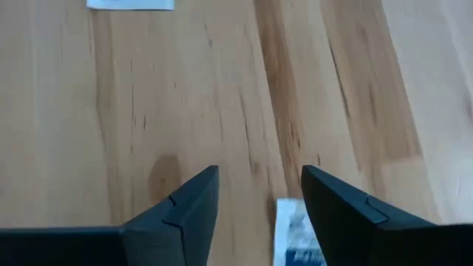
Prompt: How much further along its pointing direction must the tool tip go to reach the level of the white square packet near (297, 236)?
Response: 0.009 m or so.

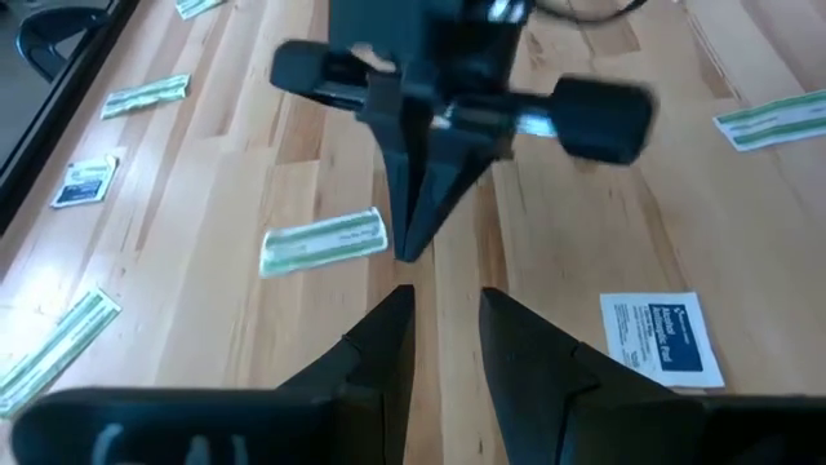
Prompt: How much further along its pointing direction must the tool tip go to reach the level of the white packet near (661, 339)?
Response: 0.095 m or so.

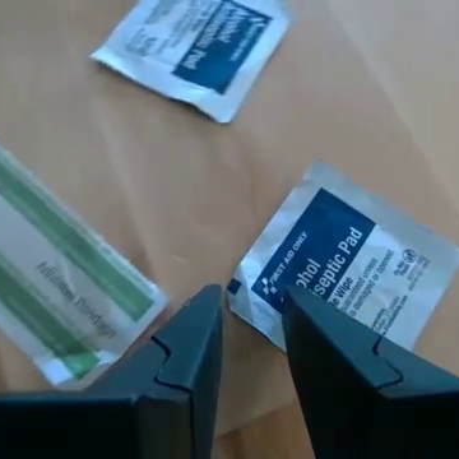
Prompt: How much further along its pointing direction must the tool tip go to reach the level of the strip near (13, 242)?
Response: 0.011 m or so.

